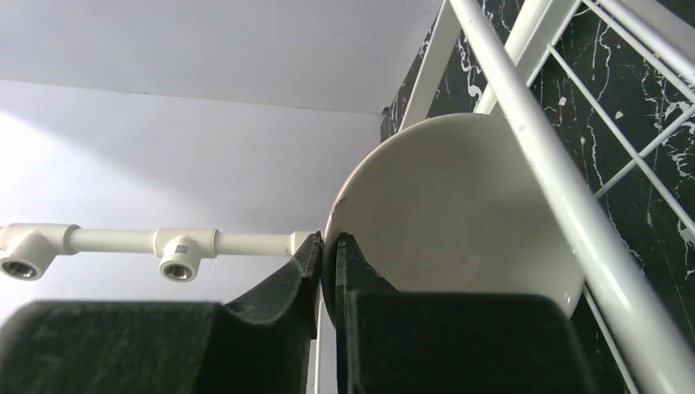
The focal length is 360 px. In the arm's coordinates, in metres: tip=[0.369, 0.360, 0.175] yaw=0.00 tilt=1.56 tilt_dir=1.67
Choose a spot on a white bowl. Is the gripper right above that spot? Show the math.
White bowl: at (442, 209)
Where the gripper would land: (547, 253)
Gap right in the image ≈ -0.001 m
Gap up in the image ≈ 0.021 m
Image right, in the arm's axes = (cos(yaw), sin(yaw)) = (cos(0.00), sin(0.00)) = (1.000, 0.000)
Image up, in the arm's axes = (-sin(yaw), cos(yaw)) = (0.000, 1.000)
Move = gap right × image right + gap up × image up = -0.001 × (1.000, 0.000) + 0.021 × (0.000, 1.000) = (-0.001, 0.021) m
Target = tip + move = (0.369, 0.360) + (-0.001, 0.021) = (0.368, 0.381) m
Distance to move = √((-0.001)² + 0.021²) = 0.021 m
Lined up (within 0.02 m)? 0.021 ≥ 0.02, so no
